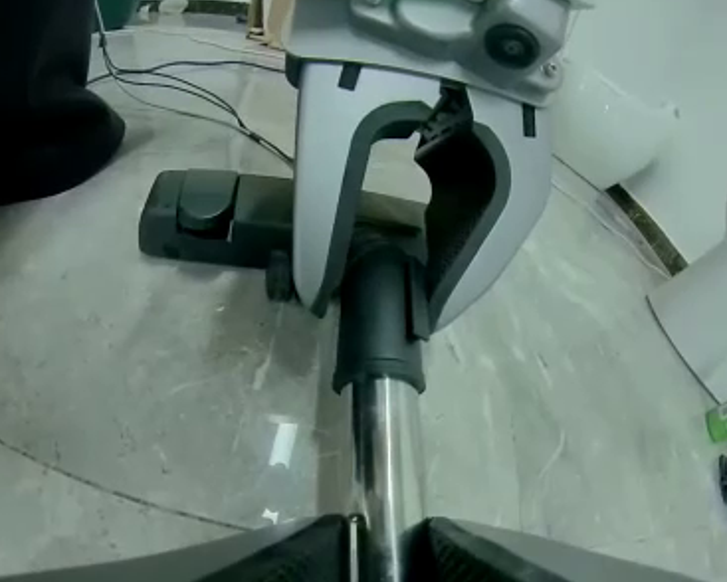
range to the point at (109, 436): 11.1 centimeters
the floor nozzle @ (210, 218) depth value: 17.4 centimeters
